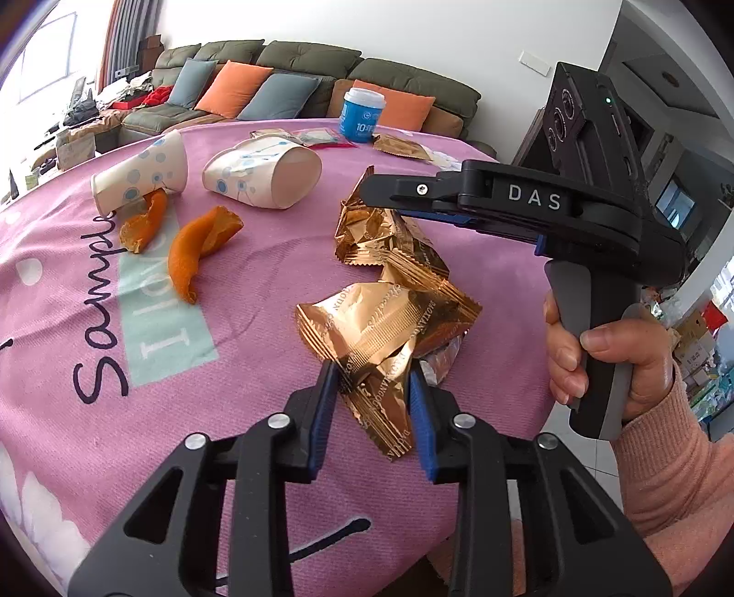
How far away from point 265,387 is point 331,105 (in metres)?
1.576

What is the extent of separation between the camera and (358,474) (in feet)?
0.304

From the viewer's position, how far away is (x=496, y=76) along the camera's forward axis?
1.094 metres

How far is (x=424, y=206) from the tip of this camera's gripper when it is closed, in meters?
0.084

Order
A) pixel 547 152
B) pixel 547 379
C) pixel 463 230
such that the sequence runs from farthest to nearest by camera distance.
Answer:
pixel 547 152, pixel 463 230, pixel 547 379

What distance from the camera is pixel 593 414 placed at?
11.4cm

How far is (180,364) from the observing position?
0.098 m

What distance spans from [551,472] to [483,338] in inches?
4.50

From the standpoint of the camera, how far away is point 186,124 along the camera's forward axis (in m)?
1.092

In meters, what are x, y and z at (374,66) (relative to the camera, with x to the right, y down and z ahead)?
(0.017, -1.274, 1.183)

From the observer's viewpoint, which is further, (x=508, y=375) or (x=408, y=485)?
(x=508, y=375)

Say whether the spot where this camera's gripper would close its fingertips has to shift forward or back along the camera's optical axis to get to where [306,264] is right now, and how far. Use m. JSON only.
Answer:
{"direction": "forward", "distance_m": 0.029}

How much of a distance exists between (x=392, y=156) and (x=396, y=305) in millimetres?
290

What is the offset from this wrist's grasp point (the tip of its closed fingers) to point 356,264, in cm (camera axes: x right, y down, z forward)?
(-0.9, -5.4, 3.9)

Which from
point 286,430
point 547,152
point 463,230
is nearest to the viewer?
point 286,430

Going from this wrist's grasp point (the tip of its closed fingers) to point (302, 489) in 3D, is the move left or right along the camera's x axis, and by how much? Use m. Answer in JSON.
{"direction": "left", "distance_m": 0.025}

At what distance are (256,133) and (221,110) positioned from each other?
1.554 m

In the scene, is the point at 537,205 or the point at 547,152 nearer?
the point at 537,205

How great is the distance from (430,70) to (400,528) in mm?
1795

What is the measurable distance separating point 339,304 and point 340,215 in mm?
86

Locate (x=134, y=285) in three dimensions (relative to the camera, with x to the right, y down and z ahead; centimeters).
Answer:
(-12.7, -0.6, 11.2)

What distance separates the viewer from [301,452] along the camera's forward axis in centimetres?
6.9

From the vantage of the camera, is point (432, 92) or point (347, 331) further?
point (432, 92)

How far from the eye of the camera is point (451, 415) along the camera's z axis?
81 millimetres

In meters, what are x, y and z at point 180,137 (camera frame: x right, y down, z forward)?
(-0.135, -0.112, 0.142)

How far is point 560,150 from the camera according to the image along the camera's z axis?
128 mm

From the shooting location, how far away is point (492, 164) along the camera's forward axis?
9.2 centimetres
